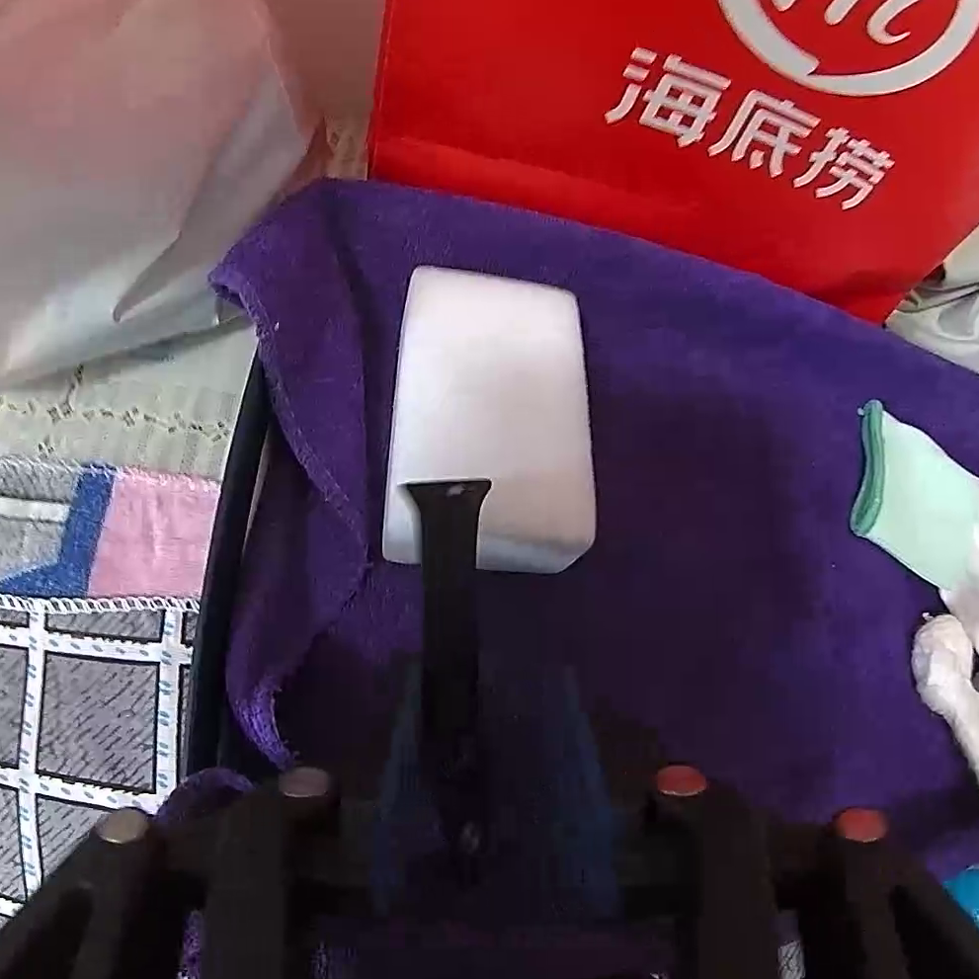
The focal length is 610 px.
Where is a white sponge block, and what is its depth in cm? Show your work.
Position in the image: (491, 376)
Edge pixels: (393, 413), (589, 429)
Size in pixels = √((589 - 393)² + (429 - 413)²) = 197 px
Actual size ≈ 5.0 cm
Depth = focal length × actual size / size in pixels = 610 × 5.0 / 197 = 15.5 cm
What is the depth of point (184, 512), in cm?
15.5
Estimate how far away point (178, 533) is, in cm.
15.2
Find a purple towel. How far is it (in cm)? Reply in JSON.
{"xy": [727, 626], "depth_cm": 17.5}
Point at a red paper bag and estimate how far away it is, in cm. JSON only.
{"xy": [787, 55], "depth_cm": 11.7}
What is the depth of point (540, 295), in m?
0.168
